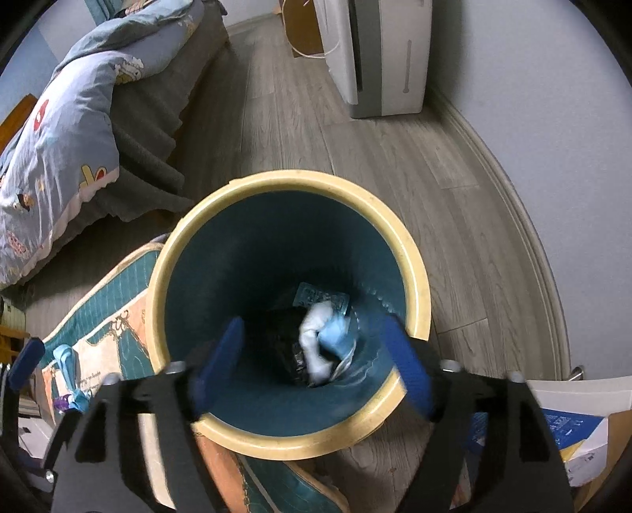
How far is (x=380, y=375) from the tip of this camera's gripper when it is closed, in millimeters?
111

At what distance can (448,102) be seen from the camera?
1.681 ft

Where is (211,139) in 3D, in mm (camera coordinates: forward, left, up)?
(709, 345, 409)

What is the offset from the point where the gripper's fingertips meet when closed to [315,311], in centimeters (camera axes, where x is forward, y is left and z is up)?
(24.4, -0.4, -4.7)

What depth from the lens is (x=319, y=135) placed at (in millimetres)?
622

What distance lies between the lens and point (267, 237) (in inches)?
11.88

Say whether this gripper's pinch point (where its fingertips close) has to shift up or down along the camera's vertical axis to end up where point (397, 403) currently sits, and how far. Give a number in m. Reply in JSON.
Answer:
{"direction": "down", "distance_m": 0.066}

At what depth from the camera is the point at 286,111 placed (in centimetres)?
69.7

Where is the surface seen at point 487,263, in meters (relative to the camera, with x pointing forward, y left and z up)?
(0.417, -0.370, -0.011)

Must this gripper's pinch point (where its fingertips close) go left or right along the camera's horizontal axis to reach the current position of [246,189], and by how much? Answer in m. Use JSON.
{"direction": "left", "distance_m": 0.069}

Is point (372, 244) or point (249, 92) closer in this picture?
point (372, 244)

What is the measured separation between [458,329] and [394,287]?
0.283 m

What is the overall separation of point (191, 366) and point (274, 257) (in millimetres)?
280

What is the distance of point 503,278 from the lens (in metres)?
0.398

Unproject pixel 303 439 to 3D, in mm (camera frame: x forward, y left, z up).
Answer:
(146, 7, -137)

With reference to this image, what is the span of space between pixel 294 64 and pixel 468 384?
1244 mm

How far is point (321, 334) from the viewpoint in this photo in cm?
36.0

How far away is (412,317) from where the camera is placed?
6.56 inches

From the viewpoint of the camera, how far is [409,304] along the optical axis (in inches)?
6.83

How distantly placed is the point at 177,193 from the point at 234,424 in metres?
0.543

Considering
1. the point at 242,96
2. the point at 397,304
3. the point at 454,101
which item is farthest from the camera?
the point at 242,96

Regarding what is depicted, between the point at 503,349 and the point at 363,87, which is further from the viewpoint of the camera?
the point at 363,87

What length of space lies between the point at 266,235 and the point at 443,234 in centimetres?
37.1

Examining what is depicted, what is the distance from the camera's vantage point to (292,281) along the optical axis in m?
0.439

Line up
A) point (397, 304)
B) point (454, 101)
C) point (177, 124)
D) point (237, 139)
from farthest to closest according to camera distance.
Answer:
point (237, 139), point (177, 124), point (454, 101), point (397, 304)

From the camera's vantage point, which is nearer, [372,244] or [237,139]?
[372,244]

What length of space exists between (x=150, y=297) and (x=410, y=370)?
238 mm
